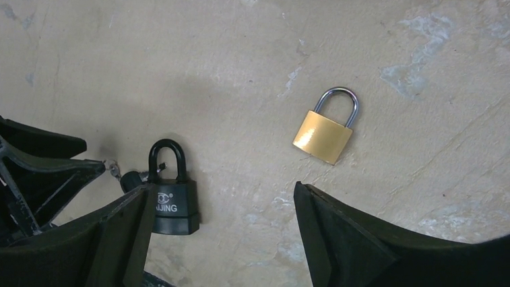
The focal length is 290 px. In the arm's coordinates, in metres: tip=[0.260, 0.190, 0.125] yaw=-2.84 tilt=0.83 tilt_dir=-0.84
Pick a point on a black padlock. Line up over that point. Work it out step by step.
Black padlock: at (170, 196)
Where the gripper would land: (281, 151)
Error right in the picture ≈ -0.097 m
Error up in the picture ≈ -0.044 m
Picture right, in the arm's axes = (cos(yaw), sin(yaw)) = (cos(-2.84), sin(-2.84)) = (-0.955, -0.297)
Picture up, in the arm's axes = (-sin(yaw), cos(yaw)) = (0.297, -0.955)
Move = error right * picture right + error up * picture up = -0.097 * (-0.955, -0.297) + (-0.044) * (0.297, -0.955) = (0.080, 0.071) m
Goal = tip + move = (0.260, 0.190) + (0.080, 0.071) = (0.340, 0.261) m
Length of the move = sqrt(0.080^2 + 0.071^2) = 0.107 m
Lined up before the move (within 0.02 m)? 0.107 >= 0.02, so no
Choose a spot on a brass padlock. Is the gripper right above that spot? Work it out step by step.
Brass padlock: at (325, 133)
Where the gripper would land: (281, 151)
Error right in the picture ≈ 0.037 m
Error up in the picture ≈ 0.018 m
Picture right, in the arm's axes = (cos(yaw), sin(yaw)) = (cos(-2.84), sin(-2.84)) = (-0.955, -0.297)
Picture up, in the arm's axes = (-sin(yaw), cos(yaw)) = (0.297, -0.955)
Move = error right * picture right + error up * picture up = 0.037 * (-0.955, -0.297) + 0.018 * (0.297, -0.955) = (-0.030, -0.028) m
Goal = tip + move = (0.260, 0.190) + (-0.030, -0.028) = (0.230, 0.162) m
Length of the move = sqrt((-0.030)^2 + (-0.028)^2) = 0.041 m
Lined up (within 0.02 m)? 0.041 >= 0.02, so no
